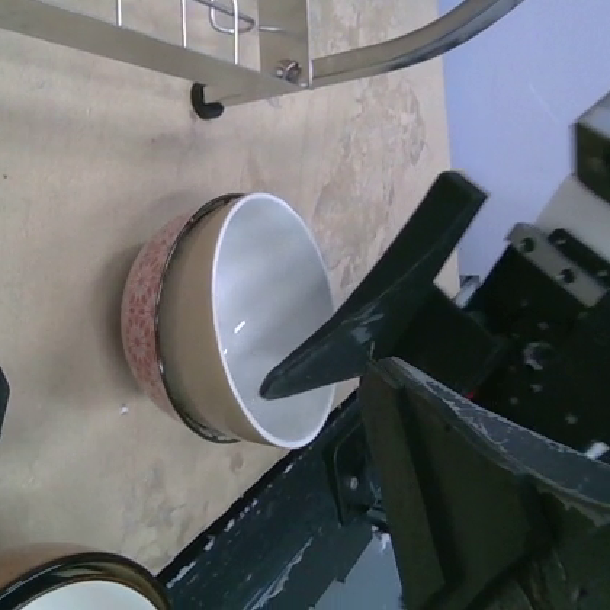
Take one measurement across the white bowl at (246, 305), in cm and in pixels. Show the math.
True size ≈ 10.5 cm
Opposite edges: (244, 196), (248, 440)
Size in pixels = √((248 − 244)² + (440 − 196)²) = 244 px
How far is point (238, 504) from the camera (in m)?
0.391
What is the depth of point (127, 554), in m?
0.315
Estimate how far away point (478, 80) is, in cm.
68.2
